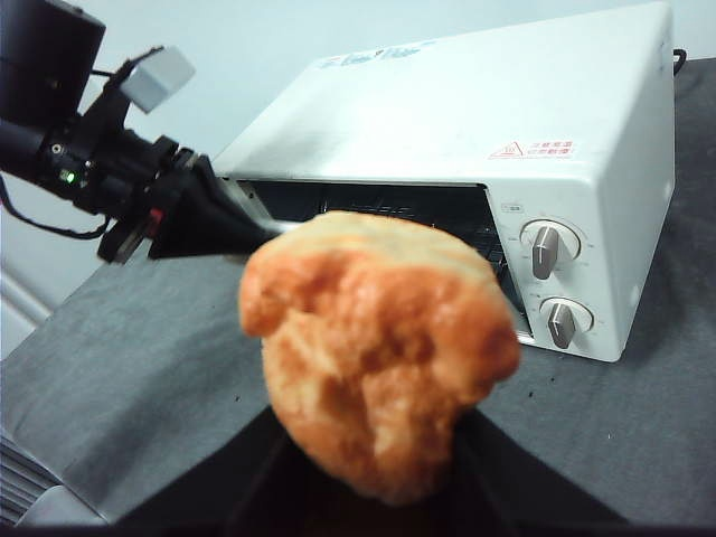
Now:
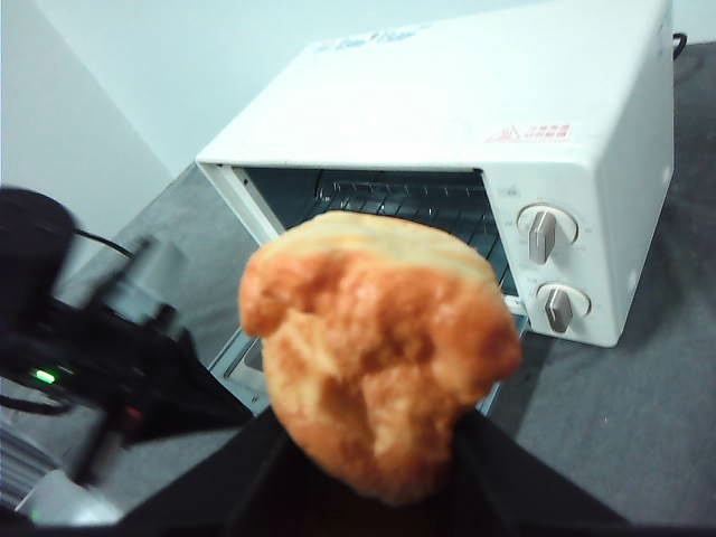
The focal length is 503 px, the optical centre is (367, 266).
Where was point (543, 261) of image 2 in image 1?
[546, 276]
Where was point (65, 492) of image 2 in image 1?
[65, 510]
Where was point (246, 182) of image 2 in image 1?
[252, 196]
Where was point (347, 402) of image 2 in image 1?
moved
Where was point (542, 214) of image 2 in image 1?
[545, 229]
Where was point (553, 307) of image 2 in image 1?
[556, 321]
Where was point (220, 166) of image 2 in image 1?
[227, 180]
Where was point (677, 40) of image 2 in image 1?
[677, 57]
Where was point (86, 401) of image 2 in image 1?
moved
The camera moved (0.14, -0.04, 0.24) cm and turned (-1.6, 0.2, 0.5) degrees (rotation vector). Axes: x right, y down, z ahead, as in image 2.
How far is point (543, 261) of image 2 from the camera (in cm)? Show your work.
Same point in image 1: (546, 276)
Lens distortion: small
With the camera's turn undone = (546, 276) rotated by (1.6, -0.2, -0.5) degrees = (544, 260)
Shift in x = 544 - 543 = 1 px, too small to triangulate
Depth by eye ≈ 31.4 cm
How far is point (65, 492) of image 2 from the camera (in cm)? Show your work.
Same point in image 1: (65, 510)
Lens distortion: small
With the camera's turn undone = (65, 510) rotated by (1.6, -0.2, -0.5) degrees = (69, 496)
Shift in x = 69 - 65 = 4 px, too small to triangulate
Depth by eye ≈ 52.9 cm
